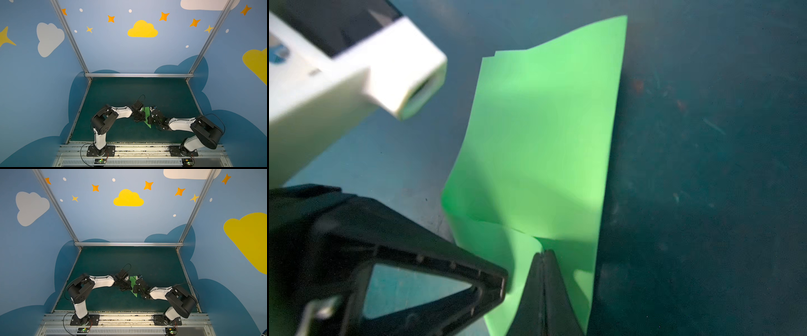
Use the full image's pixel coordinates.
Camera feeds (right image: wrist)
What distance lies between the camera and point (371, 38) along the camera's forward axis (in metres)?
0.064

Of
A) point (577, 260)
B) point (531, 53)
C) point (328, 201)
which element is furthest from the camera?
point (531, 53)

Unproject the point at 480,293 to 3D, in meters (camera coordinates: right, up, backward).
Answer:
(-0.028, -0.061, -0.090)

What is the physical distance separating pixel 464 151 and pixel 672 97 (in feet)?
0.405

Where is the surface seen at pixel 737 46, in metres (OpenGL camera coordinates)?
(0.084, 0.043, -0.079)

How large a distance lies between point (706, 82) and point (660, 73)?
18 mm

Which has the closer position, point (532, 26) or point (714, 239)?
point (714, 239)

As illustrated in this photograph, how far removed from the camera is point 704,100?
0.267 feet

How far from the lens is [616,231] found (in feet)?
0.288

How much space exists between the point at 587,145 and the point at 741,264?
71 millimetres

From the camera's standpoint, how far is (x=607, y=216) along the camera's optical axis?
0.296ft

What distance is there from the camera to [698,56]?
8.4 centimetres

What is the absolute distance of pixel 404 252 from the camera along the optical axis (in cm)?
7.2

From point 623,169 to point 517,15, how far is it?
0.119 meters

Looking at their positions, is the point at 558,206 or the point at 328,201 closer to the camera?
the point at 328,201

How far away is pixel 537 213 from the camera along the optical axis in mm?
101

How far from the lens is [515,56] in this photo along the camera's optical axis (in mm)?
122
